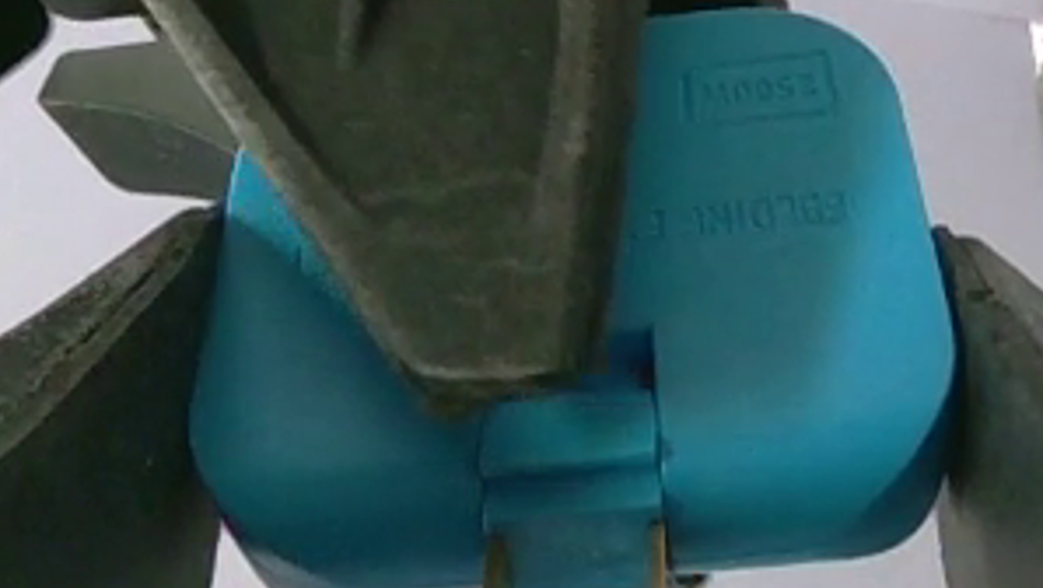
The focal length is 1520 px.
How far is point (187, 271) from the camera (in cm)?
12.5
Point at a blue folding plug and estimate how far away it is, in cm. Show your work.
Pixel: (743, 453)
Endpoints: (229, 524), (941, 279)
Size in pixels = √((941 − 229)² + (524 − 279)²) = 753 px
Real size ≈ 6.1 cm
Depth = focal length × real size / size in pixels = 1520 × 6.1 / 753 = 12.3 cm
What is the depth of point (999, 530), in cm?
11.1
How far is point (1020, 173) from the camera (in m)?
0.94
